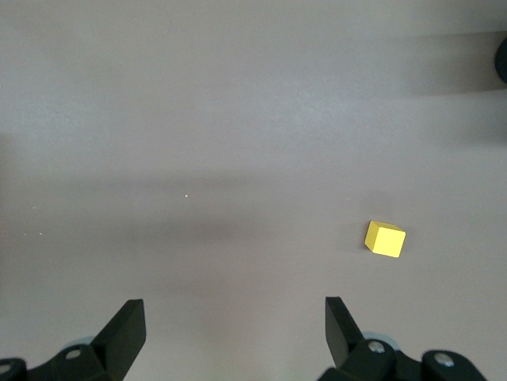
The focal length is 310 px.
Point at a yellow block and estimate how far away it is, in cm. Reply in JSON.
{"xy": [384, 240], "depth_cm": 54.9}
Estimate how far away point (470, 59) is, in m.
0.536
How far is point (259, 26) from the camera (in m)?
0.541
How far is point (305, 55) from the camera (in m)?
0.546
